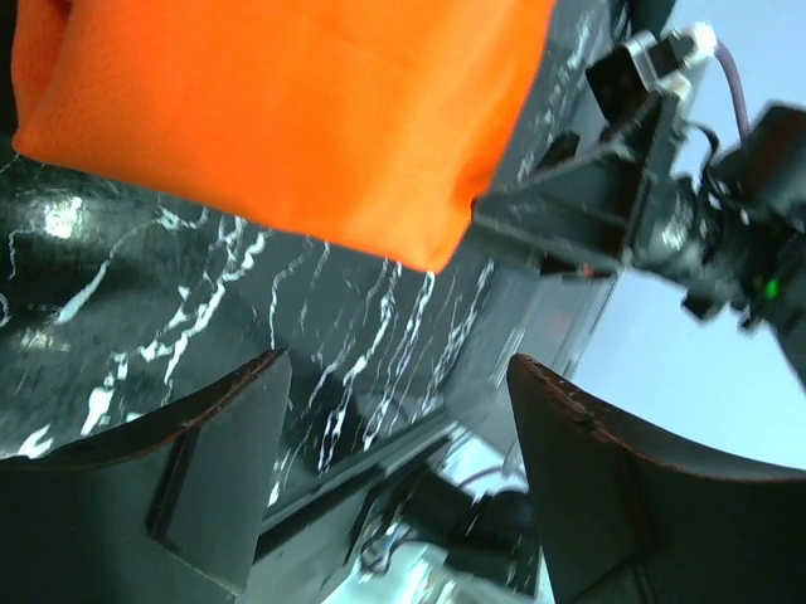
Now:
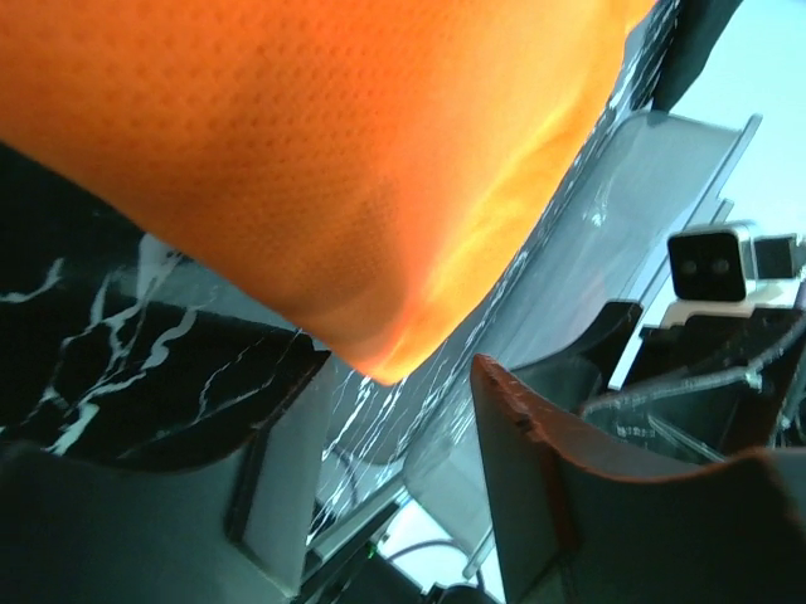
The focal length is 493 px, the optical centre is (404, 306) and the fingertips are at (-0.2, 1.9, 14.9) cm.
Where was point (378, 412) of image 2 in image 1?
[403, 335]
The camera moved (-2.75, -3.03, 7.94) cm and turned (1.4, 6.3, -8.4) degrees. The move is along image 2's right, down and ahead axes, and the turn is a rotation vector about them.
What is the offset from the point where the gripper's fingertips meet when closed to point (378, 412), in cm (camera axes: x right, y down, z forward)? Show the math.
Same point in image 1: (403, 335)
Lens distortion: small
Without the rotation = (403, 335) rotated by (-1.4, -6.3, 8.4) degrees = (344, 343)
Parallax in y = 343 − 412 = -69 px
Pixels from centre = 343 − 306 = 37 px
Depth = (focal length × move down − pixels from centre × move ahead) / parallax = (493 × (-3.03) − 37 × 7.94) / (-69) = (-1493.79 − 293.78) / (-69) = -1787.57 / (-69) = 25.9 cm
Right of the camera = (x − centre x) × depth / focal length = (378 − 404) × 25.9 / 493 = -1.4 cm
Down from the camera = (y − centre y) × depth / focal length = (412 − 306) × 25.9 / 493 = 5.6 cm
Offset = (right, down, depth) − fingertips = (-1.4, 5.6, 25.9) − (-0.2, 1.9, 14.9) = (-1.2, 3.7, 11.0) cm
Is that point where the fingertips would close? no
